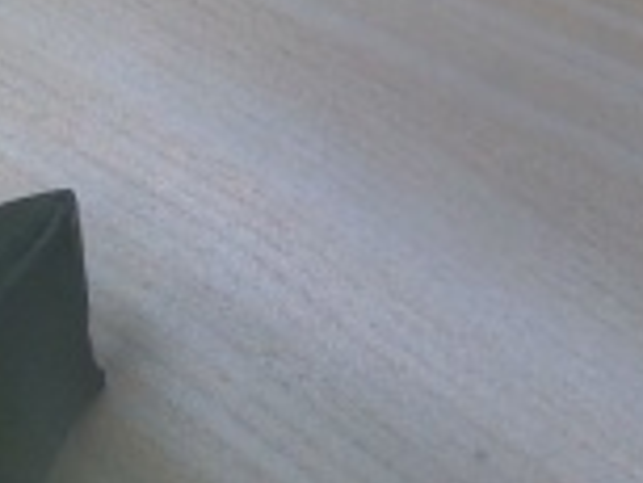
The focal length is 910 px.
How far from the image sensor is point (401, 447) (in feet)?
0.33

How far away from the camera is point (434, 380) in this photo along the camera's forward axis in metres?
0.10

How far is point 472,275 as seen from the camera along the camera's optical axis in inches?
4.20

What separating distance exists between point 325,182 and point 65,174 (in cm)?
3.2

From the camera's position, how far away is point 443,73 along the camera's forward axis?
0.12m

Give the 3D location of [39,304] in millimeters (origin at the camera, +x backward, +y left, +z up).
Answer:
(-81, 24, -5)

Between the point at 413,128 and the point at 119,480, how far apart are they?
54 millimetres

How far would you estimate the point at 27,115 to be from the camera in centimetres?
11.9

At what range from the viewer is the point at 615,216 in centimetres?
10.8

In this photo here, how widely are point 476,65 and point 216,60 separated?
3.4cm

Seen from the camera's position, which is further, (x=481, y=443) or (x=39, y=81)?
(x=39, y=81)

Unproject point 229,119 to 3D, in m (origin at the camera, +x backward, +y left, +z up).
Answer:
(-0.117, 0.012, 0.016)

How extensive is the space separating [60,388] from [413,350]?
0.04 m

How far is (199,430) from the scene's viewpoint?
0.10m

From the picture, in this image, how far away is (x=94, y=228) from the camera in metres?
0.11

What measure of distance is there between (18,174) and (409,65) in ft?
0.17

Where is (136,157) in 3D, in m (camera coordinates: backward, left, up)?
(-0.115, 0.023, 0.011)

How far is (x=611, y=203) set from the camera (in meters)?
0.11
